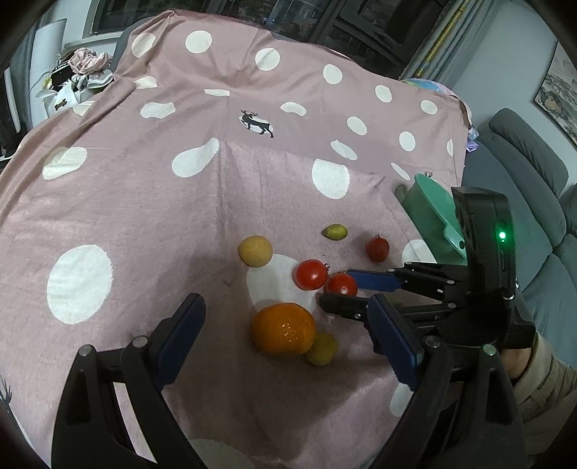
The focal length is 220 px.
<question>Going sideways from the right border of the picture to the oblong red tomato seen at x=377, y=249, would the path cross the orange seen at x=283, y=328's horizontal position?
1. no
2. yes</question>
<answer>1</answer>
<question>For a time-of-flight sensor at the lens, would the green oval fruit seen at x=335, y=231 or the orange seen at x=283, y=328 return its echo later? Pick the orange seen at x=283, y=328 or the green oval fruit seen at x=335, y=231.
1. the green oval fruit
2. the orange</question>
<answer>1</answer>
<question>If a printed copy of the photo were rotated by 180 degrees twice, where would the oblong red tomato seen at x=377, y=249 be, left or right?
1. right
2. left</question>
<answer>1</answer>
